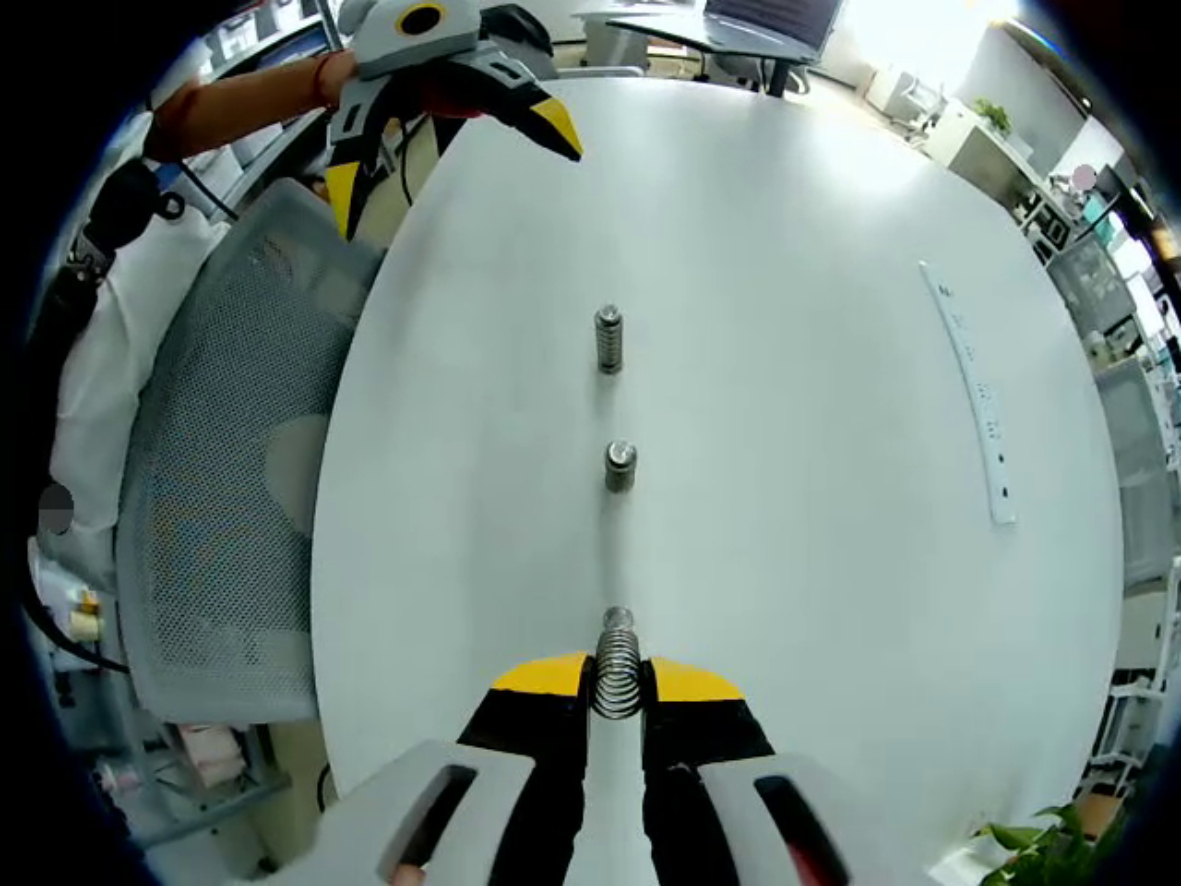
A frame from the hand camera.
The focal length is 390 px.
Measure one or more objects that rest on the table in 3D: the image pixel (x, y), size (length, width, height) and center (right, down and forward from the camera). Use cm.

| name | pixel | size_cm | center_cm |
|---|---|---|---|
| metal screw | [620, 456] | [1.5, 1.3, 5.9] | [1.6, 1.5, 20.7] |
| metal screw | [608, 322] | [1.4, 1.2, 5.8] | [1.1, -6.0, 23.2] |

